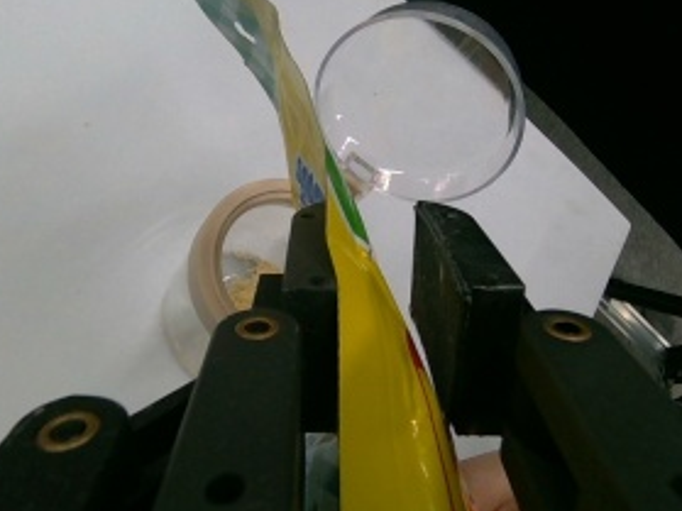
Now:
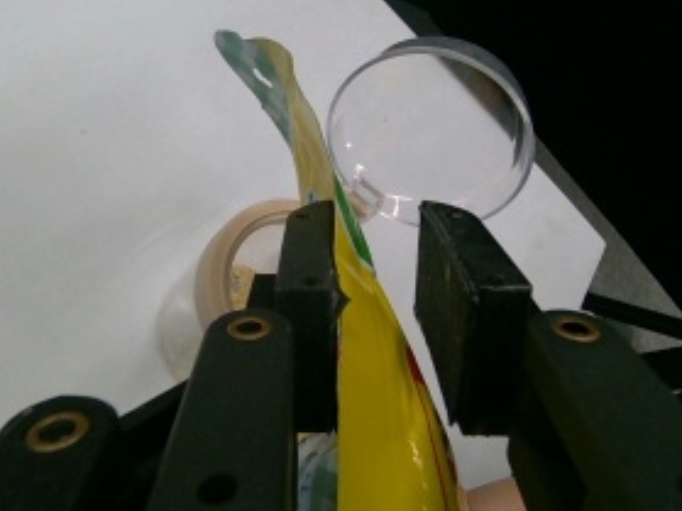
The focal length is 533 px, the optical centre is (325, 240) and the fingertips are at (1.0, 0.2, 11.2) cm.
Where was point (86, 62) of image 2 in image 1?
[88, 55]
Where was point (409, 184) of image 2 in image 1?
[403, 157]
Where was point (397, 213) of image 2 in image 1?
[391, 188]
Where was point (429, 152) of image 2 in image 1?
[422, 123]
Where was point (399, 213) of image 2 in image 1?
[394, 188]
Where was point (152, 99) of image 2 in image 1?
[152, 88]
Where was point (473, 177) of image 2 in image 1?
[467, 147]
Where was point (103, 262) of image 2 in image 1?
[106, 251]
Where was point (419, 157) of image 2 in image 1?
[412, 129]
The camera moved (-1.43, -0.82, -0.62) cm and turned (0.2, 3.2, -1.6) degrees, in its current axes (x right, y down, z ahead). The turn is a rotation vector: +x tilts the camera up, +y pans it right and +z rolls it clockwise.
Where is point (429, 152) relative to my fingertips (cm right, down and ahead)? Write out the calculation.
Match in image 1: (422, 123)
Lens distortion: small
Corrected for the turn = (422, 123) rotated by (-0.2, -3.2, 1.6) degrees = (395, 128)
Parallax in x = 395 - 429 = -34 px
Pixels from centre = 395 - 325 = 70 px
Depth = (focal length * move right - pixels from centre * move ahead) / parallax = (533 * (-1.43) - 70 * (-0.62)) / (-34) = (-762.19 - (-43.4)) / (-34) = -718.79 / (-34) = 21.1 cm
Right of the camera = (x - centre x) * depth / focal length = (429 - 325) * 21.1 / 533 = 4.1 cm
Down from the camera = (y - centre y) * depth / focal length = (152 - 240) * 21.1 / 533 = -3.5 cm
From the fingertips = (right, down, depth) - fingertips = (4.1, -3.5, 21.1) - (1.0, 0.2, 11.2) = (3.1, -3.7, 9.9) cm
Would closing now pinch that exact spot? no
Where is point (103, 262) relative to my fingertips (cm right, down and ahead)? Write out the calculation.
Match in image 1: (106, 251)
Lens distortion: small
Corrected for the turn = (106, 251) rotated by (-0.2, -3.2, 1.6) degrees = (70, 246)
Parallax in x = 70 - 103 = -33 px
Pixels from centre = 70 - 325 = -255 px
Depth = (focal length * move right - pixels from centre * move ahead) / parallax = (533 * (-1.43) - (-255) * (-0.62)) / (-33) = (-762.19 - 158.1) / (-33) = -920.29 / (-33) = 27.9 cm
Right of the camera = (x - centre x) * depth / focal length = (103 - 325) * 27.9 / 533 = -11.6 cm
Down from the camera = (y - centre y) * depth / focal length = (262 - 240) * 27.9 / 533 = 1.2 cm
From the fingertips = (right, down, depth) - fingertips = (-11.6, 1.2, 27.9) - (1.0, 0.2, 11.2) = (-12.6, 1.0, 16.7) cm
Would closing now pinch that exact spot? no
